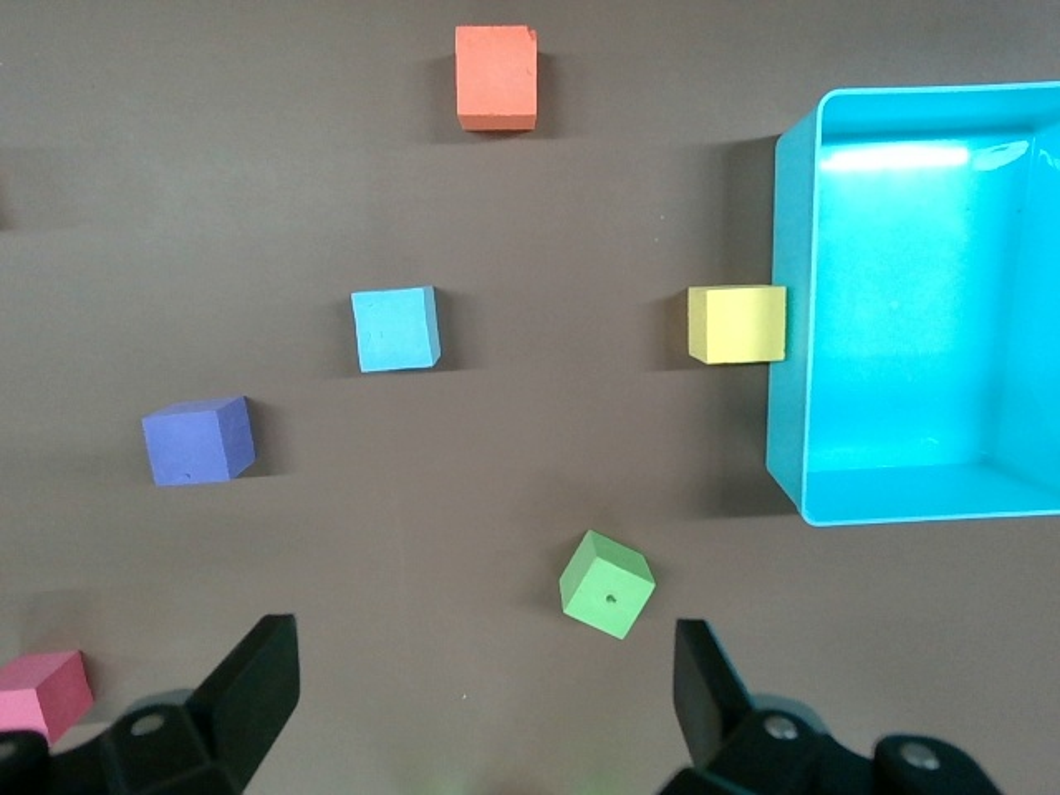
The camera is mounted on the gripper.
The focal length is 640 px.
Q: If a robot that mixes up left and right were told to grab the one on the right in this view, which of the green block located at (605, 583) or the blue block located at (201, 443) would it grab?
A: The blue block
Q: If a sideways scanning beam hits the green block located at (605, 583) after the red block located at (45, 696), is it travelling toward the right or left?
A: Right
